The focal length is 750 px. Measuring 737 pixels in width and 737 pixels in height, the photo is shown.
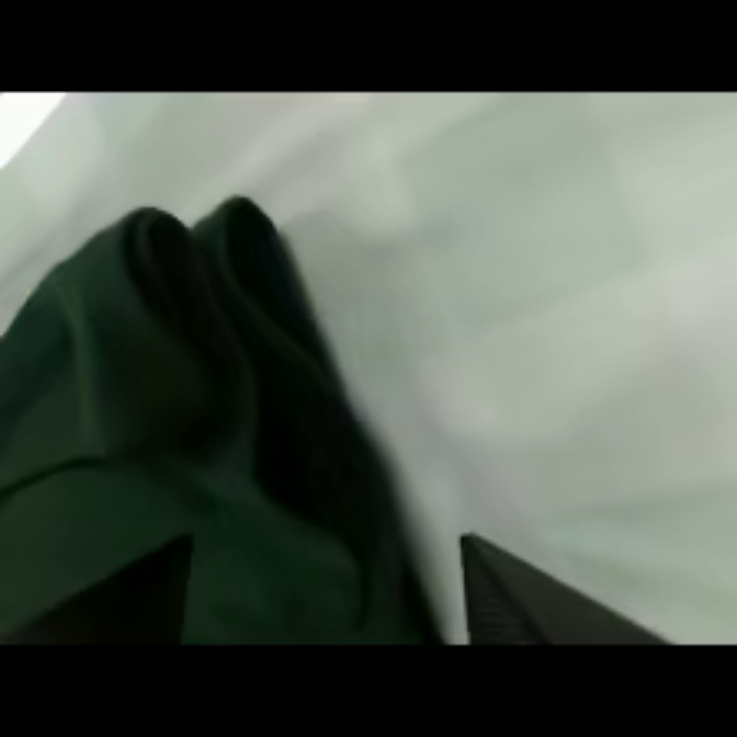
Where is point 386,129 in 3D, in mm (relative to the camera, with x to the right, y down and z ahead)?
(15, -61, 164)

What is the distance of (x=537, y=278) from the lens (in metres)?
0.154

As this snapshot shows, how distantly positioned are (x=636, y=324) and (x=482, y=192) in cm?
4.0

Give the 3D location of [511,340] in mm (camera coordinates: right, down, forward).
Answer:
(40, -14, 158)

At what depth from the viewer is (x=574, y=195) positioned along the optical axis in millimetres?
145

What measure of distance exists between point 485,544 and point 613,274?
0.242ft

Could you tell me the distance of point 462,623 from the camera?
0.194 metres

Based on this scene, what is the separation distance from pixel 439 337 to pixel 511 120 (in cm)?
4.7

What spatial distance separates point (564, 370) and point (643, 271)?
25 millimetres

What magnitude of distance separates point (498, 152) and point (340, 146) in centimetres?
3.7

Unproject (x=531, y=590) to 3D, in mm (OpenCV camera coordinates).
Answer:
(44, 38, 158)

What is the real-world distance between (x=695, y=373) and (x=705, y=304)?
1.3 cm

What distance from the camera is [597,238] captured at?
145 millimetres

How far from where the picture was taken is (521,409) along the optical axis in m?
0.161

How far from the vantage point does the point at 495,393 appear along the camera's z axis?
164 mm

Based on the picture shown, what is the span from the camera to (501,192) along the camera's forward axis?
153mm

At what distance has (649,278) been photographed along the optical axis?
0.451 feet

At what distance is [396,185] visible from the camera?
16.3cm
